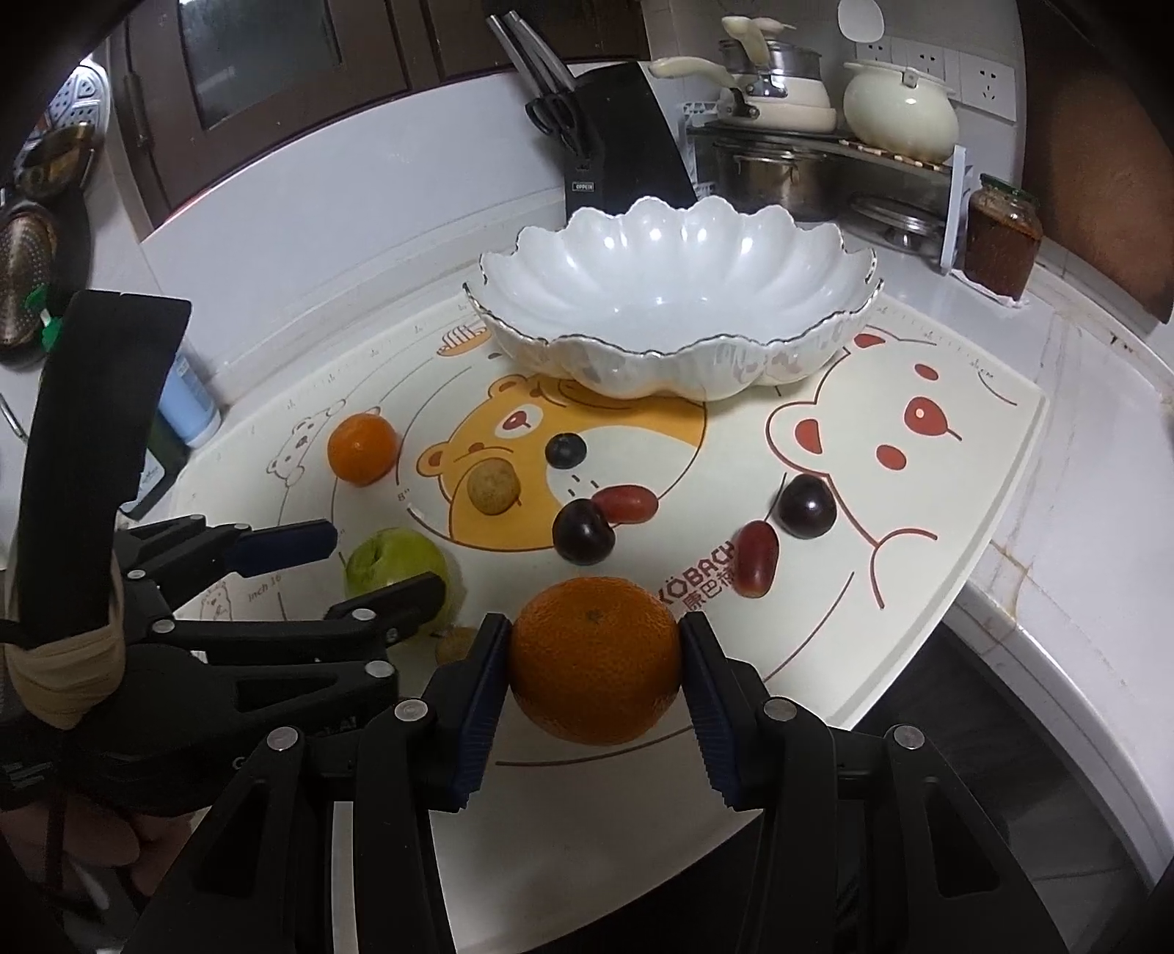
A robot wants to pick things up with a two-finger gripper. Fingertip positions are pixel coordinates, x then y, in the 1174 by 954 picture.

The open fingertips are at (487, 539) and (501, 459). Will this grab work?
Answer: Yes

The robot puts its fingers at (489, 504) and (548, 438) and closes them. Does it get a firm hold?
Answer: No

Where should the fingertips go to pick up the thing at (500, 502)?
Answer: [[442, 498], [557, 498]]

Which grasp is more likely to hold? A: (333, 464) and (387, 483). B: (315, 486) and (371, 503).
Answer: A

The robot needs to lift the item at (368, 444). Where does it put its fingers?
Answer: [[324, 471], [421, 447]]

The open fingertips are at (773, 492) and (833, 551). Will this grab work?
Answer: Yes

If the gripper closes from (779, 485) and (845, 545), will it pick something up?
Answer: Yes

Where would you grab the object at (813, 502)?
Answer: [[786, 479], [820, 558]]

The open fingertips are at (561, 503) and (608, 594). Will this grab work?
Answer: Yes

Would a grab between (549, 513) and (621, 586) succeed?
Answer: Yes

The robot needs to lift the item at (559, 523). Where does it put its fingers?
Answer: [[528, 536], [652, 550]]

